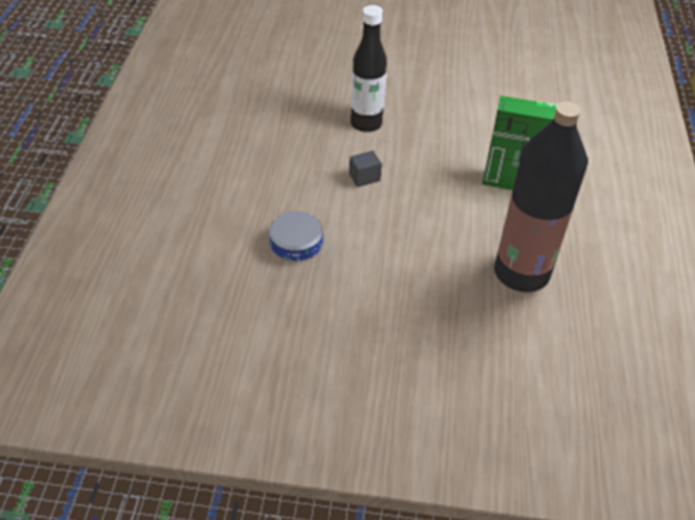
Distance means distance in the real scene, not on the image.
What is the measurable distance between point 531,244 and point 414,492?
0.386m

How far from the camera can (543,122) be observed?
4.131ft

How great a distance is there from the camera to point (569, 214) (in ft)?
3.674

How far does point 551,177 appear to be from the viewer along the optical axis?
1.053m

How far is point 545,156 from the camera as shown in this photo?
104.9 cm

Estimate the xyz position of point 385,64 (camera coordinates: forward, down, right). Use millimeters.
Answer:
(1378, -336, 64)

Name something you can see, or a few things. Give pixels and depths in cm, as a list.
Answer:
- box (512,138): 129.5 cm
- bottle (542,203): 108.8 cm
- block (365,169): 134.4 cm

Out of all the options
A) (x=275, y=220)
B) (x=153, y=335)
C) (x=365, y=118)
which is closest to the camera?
(x=153, y=335)

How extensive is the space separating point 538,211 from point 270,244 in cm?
41.7

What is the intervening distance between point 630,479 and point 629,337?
0.228 meters

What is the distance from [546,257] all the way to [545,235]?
0.158 feet

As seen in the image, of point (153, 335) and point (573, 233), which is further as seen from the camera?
point (573, 233)

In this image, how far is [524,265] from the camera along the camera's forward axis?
3.879 ft

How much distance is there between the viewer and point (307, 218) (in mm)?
1267

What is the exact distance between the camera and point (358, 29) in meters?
1.701

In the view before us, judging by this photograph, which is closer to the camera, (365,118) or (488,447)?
(488,447)

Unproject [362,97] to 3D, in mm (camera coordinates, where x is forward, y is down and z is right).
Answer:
(1414, -287, 26)

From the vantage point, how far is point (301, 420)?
1065 millimetres
